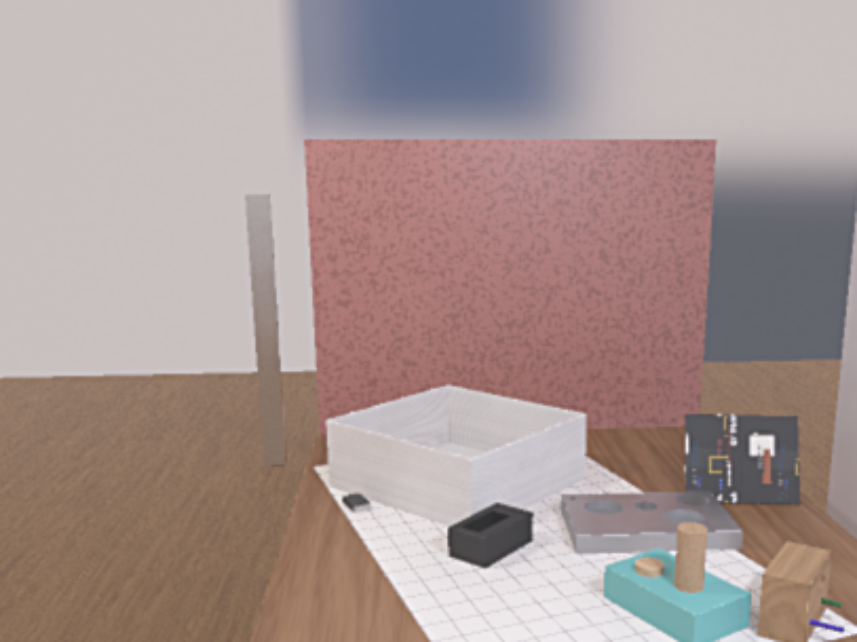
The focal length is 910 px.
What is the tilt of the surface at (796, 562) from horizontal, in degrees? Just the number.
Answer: 0
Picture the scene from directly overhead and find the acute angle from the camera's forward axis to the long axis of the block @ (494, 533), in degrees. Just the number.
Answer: 41
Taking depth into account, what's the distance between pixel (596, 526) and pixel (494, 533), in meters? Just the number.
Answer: 0.103
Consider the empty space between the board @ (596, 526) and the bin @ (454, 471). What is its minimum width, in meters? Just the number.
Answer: 0.034
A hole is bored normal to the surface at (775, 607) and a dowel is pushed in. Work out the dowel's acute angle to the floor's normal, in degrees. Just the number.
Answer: 90
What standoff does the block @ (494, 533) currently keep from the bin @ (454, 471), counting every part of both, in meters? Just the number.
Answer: 0.013
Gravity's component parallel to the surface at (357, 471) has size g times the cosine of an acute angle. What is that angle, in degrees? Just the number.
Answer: 0
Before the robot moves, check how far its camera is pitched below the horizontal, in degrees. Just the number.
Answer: 10
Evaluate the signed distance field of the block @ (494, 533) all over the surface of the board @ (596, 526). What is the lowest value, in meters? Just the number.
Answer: 0.036
